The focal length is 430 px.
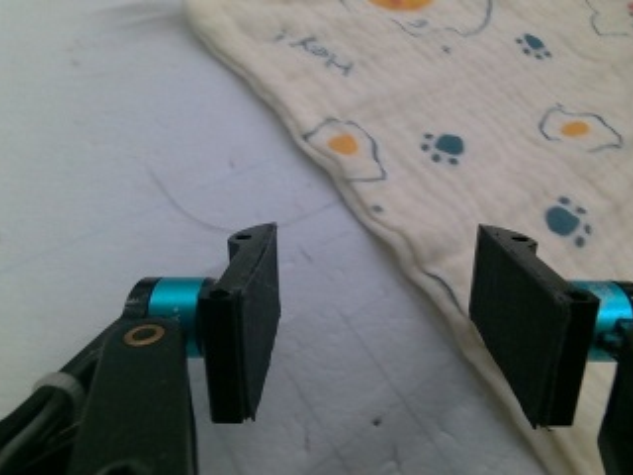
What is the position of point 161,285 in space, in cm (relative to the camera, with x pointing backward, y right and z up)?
(-7.8, -2.8, -0.9)

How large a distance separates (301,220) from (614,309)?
0.08 m

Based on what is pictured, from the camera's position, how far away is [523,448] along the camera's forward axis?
99 mm

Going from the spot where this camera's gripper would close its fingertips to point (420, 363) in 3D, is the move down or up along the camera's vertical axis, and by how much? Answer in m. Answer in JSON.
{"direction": "down", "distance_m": 0.025}

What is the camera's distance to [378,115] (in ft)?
0.51

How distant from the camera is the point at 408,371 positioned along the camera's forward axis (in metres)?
0.11

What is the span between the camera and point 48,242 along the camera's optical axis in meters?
0.12

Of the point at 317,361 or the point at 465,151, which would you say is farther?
the point at 465,151

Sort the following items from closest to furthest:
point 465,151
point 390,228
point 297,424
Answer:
point 297,424, point 390,228, point 465,151

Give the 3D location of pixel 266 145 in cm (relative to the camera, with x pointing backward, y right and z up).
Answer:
(-14.1, -1.6, 3.0)

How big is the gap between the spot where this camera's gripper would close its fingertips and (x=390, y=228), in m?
0.02

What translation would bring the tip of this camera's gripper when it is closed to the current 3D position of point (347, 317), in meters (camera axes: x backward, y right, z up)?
(0.000, -0.007, -0.015)

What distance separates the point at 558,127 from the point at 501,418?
116 mm

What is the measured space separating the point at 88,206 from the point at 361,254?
7.8 centimetres

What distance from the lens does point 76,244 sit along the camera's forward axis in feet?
0.38

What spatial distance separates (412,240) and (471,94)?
0.08 m

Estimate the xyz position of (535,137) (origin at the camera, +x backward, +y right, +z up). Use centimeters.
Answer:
(-15.8, 8.2, 3.8)

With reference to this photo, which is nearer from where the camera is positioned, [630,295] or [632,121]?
[630,295]

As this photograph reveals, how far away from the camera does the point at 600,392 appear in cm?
9.2

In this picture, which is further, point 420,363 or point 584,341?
point 420,363

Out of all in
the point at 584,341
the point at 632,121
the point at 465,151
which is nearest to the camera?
the point at 584,341

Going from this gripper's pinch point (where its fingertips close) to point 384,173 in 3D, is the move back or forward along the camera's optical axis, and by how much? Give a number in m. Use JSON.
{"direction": "forward", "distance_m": 0.028}

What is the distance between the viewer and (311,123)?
0.15 m

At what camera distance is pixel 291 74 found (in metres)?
0.16

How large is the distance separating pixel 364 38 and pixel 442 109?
4.8 centimetres

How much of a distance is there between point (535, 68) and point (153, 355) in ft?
0.63

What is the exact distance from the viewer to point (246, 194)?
129 mm
